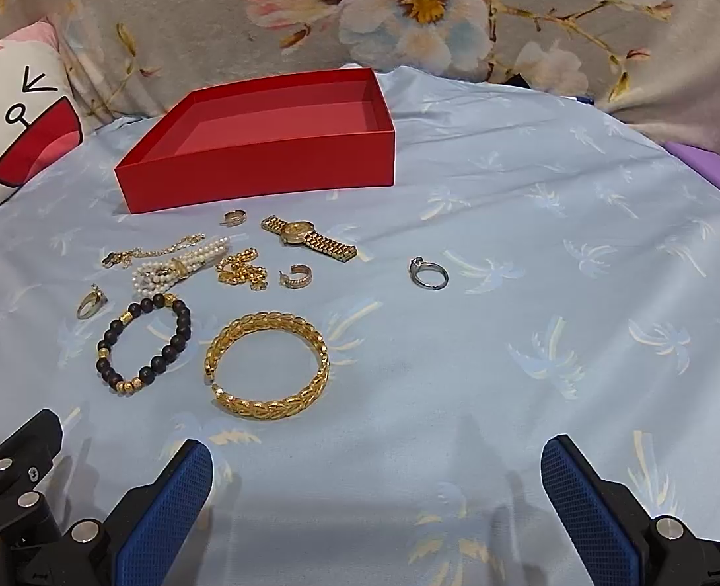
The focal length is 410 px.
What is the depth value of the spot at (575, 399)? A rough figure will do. I'd say 16cm.
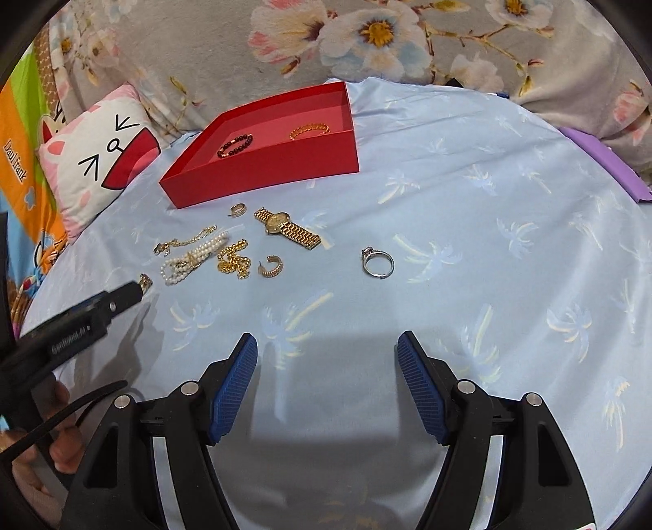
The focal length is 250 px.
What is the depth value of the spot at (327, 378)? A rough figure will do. I'd say 12cm.
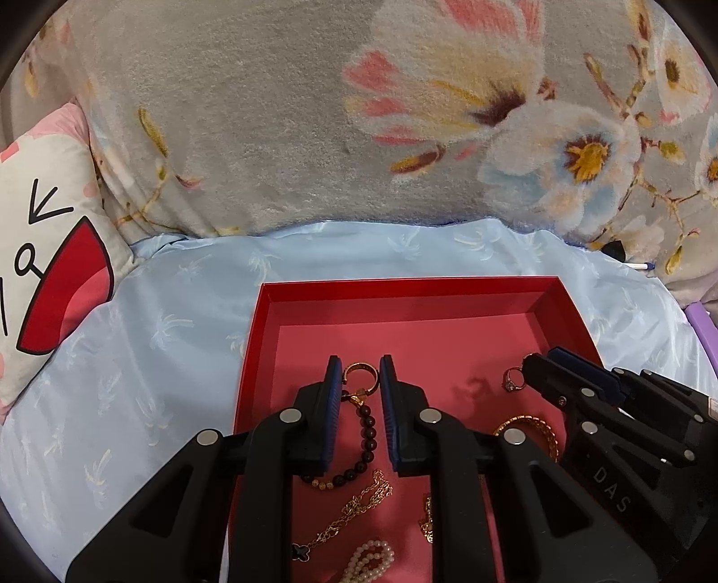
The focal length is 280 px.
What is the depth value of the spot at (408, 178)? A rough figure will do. I'd say 26cm.
